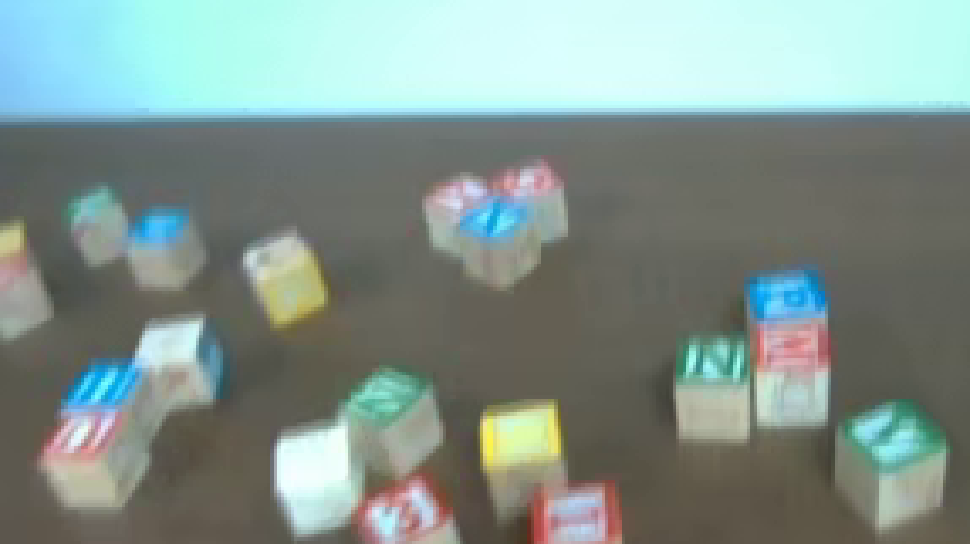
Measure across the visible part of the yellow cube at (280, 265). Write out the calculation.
Real size ≈ 4.4 cm
Opposite edges: (268, 237), (301, 314)
Size in pixels = √((301 − 268)² + (314 − 237)²) = 84 px
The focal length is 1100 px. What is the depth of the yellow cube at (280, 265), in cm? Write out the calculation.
Depth = focal length × real size ÷ size in pixels = 1100 × 4.4 ÷ 84 = 57.6 cm
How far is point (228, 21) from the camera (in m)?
0.739
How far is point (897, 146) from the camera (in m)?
0.625
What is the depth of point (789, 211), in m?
0.588
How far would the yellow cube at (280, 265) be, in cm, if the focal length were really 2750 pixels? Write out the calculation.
Depth = focal length × real size ÷ size in pixels = 2750 × 4.4 ÷ 84 = 144.0 cm
